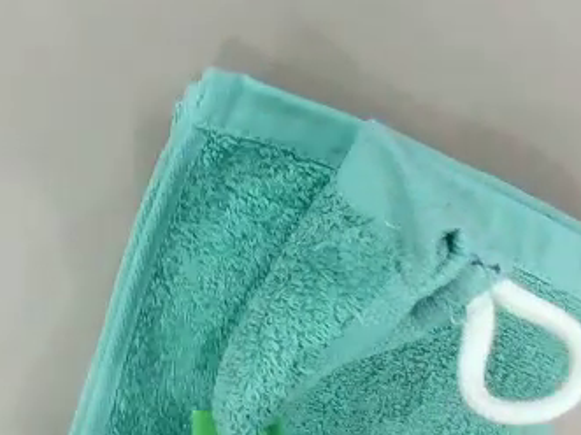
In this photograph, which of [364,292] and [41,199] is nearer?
[364,292]

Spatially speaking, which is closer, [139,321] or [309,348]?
[309,348]

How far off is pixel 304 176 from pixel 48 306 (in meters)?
0.093

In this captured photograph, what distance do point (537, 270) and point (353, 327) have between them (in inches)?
3.02

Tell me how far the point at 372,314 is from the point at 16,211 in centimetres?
11.3

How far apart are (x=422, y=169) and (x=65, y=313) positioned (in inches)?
4.73

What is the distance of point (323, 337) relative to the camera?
0.457 feet

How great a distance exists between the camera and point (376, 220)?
149mm

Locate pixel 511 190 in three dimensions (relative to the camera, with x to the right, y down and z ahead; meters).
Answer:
(0.066, -0.009, 0.182)

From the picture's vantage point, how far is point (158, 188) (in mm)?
166

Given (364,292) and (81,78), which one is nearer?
(364,292)

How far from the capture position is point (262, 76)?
0.183 metres

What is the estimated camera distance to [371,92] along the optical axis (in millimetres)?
190

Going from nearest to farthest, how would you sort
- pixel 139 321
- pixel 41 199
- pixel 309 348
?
pixel 309 348 < pixel 139 321 < pixel 41 199

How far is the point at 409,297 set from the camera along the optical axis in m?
0.147

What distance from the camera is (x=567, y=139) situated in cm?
20.5

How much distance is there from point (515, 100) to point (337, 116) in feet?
0.214

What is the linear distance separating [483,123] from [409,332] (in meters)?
0.075

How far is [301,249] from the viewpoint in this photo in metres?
0.148

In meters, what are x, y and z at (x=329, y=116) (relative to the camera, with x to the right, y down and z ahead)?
(0.011, -0.028, 0.175)

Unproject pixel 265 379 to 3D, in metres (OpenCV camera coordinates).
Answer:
(-0.005, 0.035, 0.134)

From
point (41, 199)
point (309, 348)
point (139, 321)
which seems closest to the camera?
point (309, 348)

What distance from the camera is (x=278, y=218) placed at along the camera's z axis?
16.9 cm
